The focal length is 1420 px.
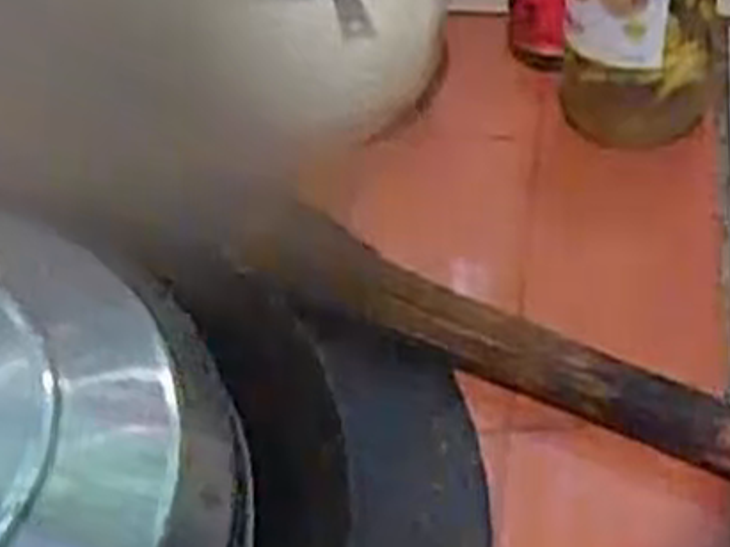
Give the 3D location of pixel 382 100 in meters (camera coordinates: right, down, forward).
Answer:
(0.010, -0.098, 0.810)

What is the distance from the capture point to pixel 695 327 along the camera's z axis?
0.787m

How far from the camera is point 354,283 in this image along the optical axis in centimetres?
67.8

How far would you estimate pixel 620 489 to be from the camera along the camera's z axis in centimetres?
62.8

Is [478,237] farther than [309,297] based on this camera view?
Yes

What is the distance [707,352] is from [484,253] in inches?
7.80

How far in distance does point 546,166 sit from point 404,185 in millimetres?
100

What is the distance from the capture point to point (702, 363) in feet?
2.585

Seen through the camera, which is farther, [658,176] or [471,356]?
[658,176]

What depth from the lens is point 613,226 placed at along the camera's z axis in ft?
2.566

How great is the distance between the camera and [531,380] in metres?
0.653

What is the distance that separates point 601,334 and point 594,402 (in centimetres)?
16.2

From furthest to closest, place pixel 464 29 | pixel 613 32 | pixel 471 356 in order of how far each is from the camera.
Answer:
pixel 464 29 → pixel 613 32 → pixel 471 356

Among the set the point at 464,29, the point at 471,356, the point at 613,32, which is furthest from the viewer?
the point at 464,29

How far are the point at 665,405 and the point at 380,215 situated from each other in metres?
0.329

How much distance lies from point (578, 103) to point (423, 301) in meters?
0.187

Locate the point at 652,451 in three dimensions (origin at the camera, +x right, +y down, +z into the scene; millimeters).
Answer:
(126, 78, 627)

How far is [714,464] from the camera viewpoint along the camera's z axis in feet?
2.024

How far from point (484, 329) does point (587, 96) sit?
19.1 cm

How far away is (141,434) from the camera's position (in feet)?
2.533

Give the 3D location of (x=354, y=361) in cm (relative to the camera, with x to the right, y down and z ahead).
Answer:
(-0.5, 4.2, 67.3)

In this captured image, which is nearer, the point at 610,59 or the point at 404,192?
the point at 610,59

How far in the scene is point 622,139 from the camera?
2.651 ft
